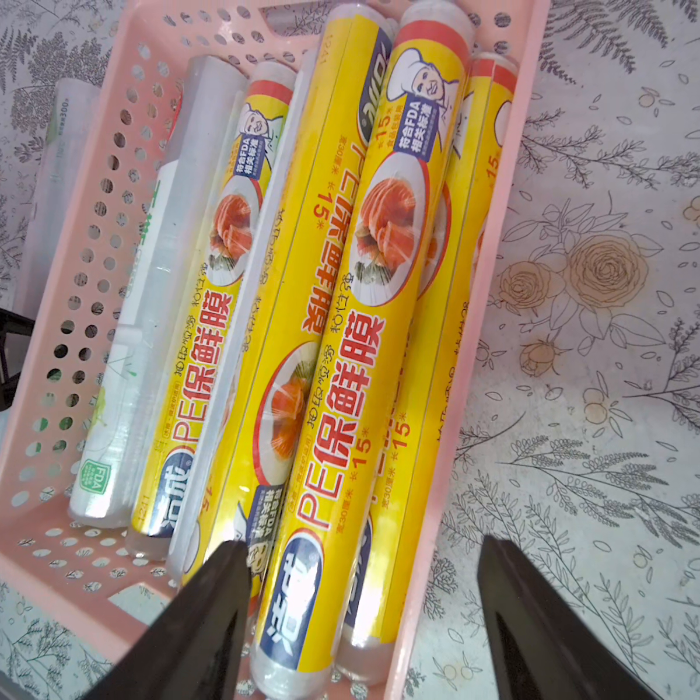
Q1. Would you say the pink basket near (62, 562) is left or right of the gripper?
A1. left

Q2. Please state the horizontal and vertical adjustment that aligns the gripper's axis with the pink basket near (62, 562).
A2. left 17.6 centimeters, then down 12.2 centimeters

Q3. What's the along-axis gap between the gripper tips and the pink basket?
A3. approximately 8.8 centimeters

